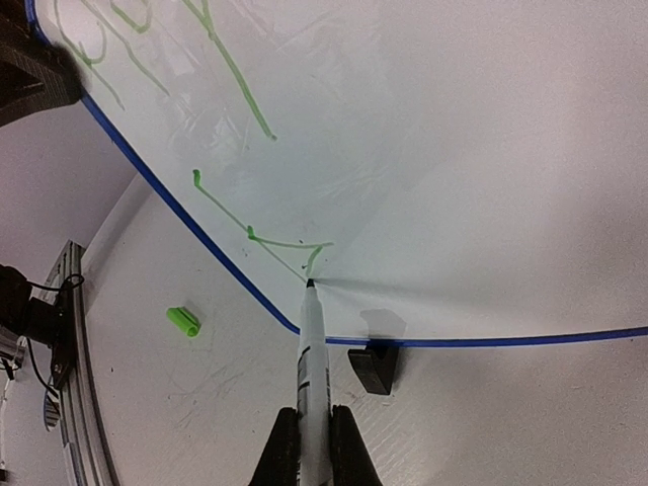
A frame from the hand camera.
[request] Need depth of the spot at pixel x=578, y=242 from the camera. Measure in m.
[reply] Maybe 0.085 meters.
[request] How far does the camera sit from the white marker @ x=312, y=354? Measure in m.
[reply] 0.109 meters or so.
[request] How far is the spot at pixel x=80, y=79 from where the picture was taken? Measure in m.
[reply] 0.095 meters or so.
